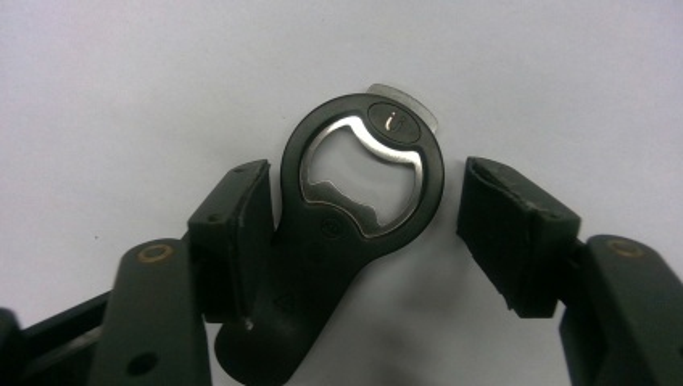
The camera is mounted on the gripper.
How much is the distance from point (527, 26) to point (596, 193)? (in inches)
2.1
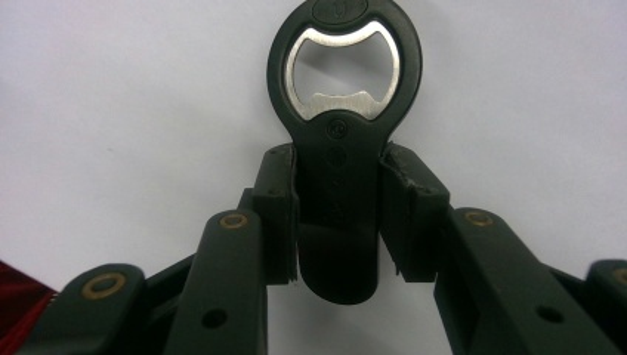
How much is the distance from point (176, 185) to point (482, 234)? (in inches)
4.2
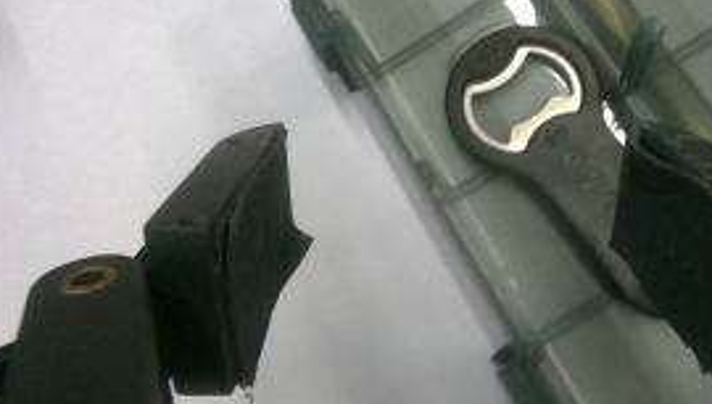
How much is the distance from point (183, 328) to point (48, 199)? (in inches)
6.9
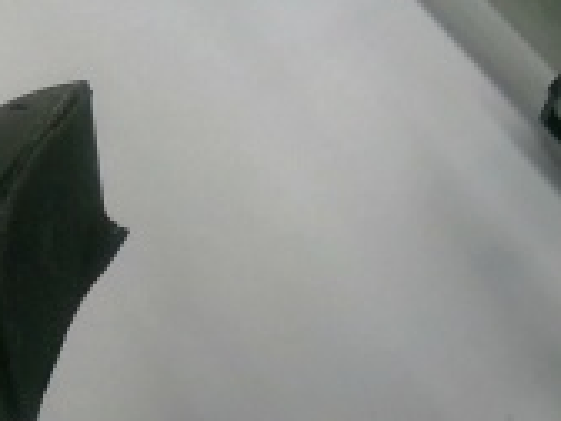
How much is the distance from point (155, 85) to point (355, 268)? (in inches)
2.9
